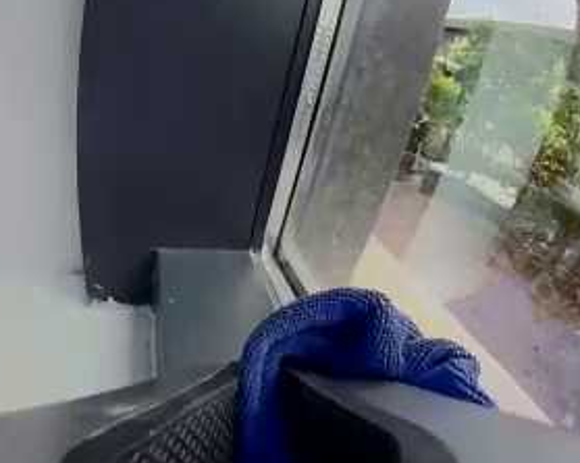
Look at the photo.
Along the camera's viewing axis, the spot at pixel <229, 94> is 16.8 cm out.
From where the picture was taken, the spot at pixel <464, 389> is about 8.5 cm away.
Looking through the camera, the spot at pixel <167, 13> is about 13.4 cm away.
